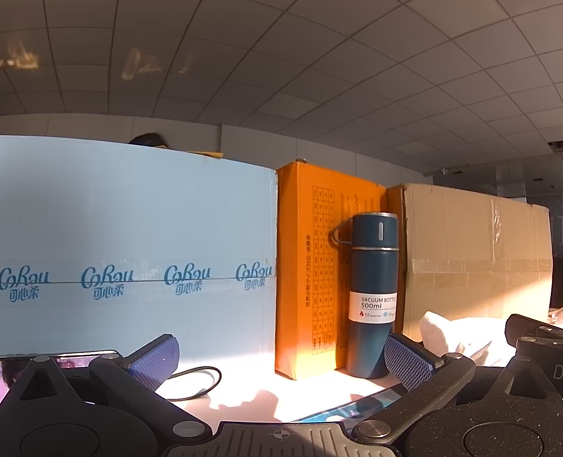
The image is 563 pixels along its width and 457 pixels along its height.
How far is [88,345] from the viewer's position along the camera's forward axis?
9.48 inches

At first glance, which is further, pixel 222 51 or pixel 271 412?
pixel 222 51

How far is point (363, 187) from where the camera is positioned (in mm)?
477

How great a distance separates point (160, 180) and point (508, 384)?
32.0cm

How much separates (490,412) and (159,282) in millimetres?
298

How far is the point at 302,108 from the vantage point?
367.5cm

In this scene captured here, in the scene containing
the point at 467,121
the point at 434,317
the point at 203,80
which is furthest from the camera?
the point at 467,121

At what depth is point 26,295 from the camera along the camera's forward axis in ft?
0.687

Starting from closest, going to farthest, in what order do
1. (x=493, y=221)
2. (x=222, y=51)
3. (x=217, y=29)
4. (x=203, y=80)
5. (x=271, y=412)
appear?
(x=271, y=412), (x=493, y=221), (x=217, y=29), (x=222, y=51), (x=203, y=80)

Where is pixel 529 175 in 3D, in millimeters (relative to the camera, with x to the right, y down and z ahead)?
(4833, -1174, 4745)

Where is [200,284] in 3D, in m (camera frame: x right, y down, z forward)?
(-0.086, 0.059, 0.326)

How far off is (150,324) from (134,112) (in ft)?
13.253

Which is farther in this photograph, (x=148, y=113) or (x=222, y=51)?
(x=148, y=113)

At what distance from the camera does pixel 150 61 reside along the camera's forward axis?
251.3cm

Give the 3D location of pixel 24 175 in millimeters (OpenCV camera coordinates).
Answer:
(-234, -55, 215)

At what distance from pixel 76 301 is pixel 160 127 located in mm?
4098

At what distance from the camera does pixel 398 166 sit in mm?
5583

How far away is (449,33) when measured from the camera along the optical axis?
6.274ft

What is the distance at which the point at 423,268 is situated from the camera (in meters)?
0.443

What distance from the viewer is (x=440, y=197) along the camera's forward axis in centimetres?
46.3

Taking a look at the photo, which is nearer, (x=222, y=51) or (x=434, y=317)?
(x=434, y=317)

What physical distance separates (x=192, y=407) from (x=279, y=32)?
263.9 centimetres

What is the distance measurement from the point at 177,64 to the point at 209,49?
41.0cm
